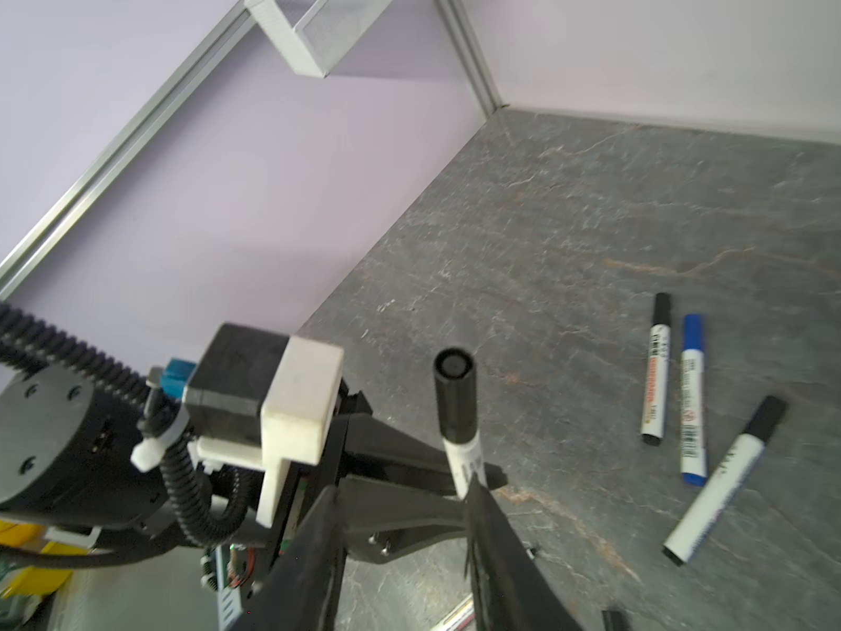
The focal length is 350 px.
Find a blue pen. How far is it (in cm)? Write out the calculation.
Pixel: (694, 441)
Edges: (690, 314), (694, 485)
Apparent size = √((694 − 690)² + (485 − 314)²) = 171 px
Physical size ≈ 13.8 cm
Depth = focal length × physical size ÷ apparent size = 350 × 13.8 ÷ 171 = 28.2 cm
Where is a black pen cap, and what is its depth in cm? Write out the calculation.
Pixel: (452, 364)
Edges: (437, 397), (476, 394)
Apparent size = √((476 − 437)² + (397 − 394)²) = 39 px
Physical size ≈ 1.2 cm
Depth = focal length × physical size ÷ apparent size = 350 × 1.2 ÷ 39 = 10.8 cm
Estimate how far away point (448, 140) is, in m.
0.736
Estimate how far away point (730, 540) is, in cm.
24.9
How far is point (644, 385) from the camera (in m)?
0.327
